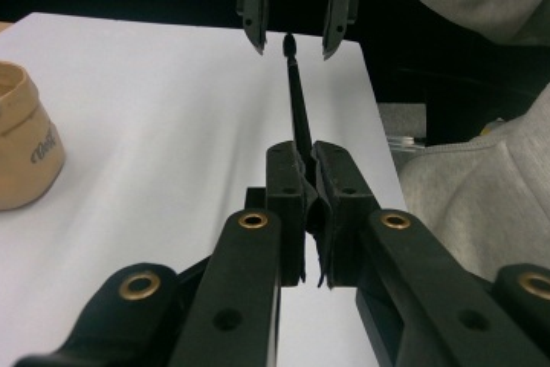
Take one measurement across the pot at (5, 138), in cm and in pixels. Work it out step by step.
Physical span ≈ 10.6 cm
Opposite edges: (11, 63), (11, 208)
Apparent span = 208 - 63 = 145 px
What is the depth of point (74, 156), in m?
0.290
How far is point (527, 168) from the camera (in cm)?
23.3
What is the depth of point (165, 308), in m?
0.056
